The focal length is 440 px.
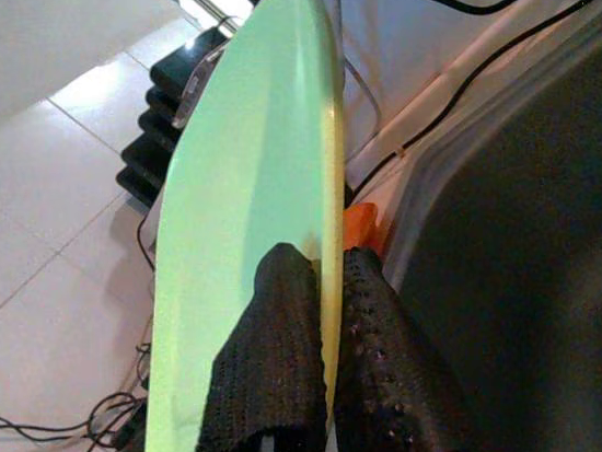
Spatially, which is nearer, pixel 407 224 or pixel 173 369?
pixel 173 369

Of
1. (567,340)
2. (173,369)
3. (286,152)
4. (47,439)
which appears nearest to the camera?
(286,152)

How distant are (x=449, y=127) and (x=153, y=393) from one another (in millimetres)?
372

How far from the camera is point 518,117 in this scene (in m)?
0.357

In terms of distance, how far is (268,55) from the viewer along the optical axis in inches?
6.38

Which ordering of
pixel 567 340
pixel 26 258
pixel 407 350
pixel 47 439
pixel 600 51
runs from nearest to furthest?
pixel 407 350, pixel 600 51, pixel 567 340, pixel 47 439, pixel 26 258

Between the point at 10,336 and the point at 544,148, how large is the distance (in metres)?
0.859

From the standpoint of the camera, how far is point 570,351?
350mm

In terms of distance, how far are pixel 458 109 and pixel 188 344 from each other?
1.220ft

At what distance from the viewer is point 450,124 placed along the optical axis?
0.450 metres

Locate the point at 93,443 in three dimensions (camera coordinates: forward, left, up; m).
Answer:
(0.708, 0.345, -0.362)

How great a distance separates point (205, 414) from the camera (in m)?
0.061

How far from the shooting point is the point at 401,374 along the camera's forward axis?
2.44 inches

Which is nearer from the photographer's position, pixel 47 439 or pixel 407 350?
pixel 407 350

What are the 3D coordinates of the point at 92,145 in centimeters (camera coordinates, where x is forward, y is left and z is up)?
(99.0, 47.8, 18.6)

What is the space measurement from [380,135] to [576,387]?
32.8 centimetres

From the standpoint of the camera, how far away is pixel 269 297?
0.073 m

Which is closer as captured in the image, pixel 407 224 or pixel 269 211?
pixel 269 211

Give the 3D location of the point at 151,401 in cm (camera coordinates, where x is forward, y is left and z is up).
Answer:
(22.1, 7.7, -9.0)

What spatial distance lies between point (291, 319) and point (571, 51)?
1.194ft

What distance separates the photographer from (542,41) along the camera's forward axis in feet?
1.259

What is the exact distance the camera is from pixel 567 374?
34.0 cm
